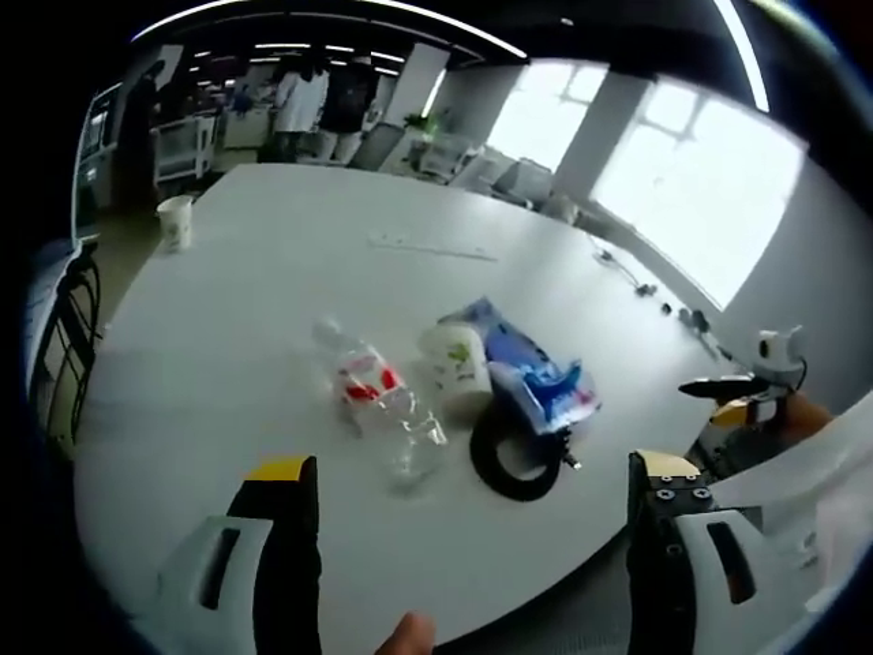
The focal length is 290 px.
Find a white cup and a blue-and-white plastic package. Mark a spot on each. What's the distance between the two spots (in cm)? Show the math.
White cup: at (453, 348), depth ≈ 29.2 cm
Blue-and-white plastic package: at (555, 399), depth ≈ 31.1 cm
Offset in the image plane ≈ 12.9 cm
Depth offset = 31.1 − 29.2 = 1.9 cm
Total distance = √(offset in the image plane² + depth offset²) = √(12.9² + 1.9²) = 13.0 cm
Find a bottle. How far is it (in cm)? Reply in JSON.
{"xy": [389, 403], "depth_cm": 22.7}
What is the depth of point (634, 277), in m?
1.239
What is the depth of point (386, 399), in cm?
22.6
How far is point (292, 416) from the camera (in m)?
0.228
